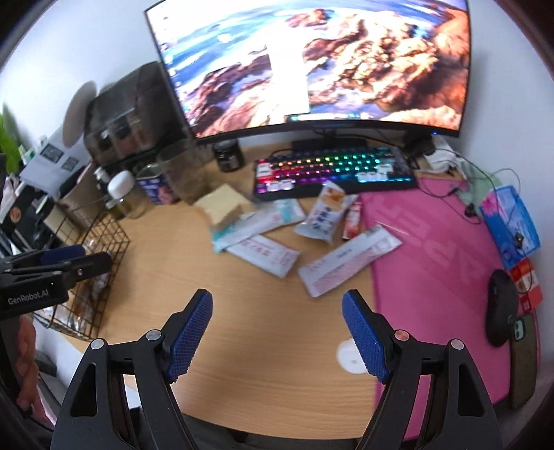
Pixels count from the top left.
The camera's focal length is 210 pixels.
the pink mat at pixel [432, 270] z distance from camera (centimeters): 24.4
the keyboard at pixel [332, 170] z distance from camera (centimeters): 37.7
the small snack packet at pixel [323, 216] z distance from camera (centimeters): 31.2
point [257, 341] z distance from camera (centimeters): 24.0
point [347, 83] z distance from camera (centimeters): 27.2
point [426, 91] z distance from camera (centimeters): 24.0
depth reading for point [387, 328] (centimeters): 7.1
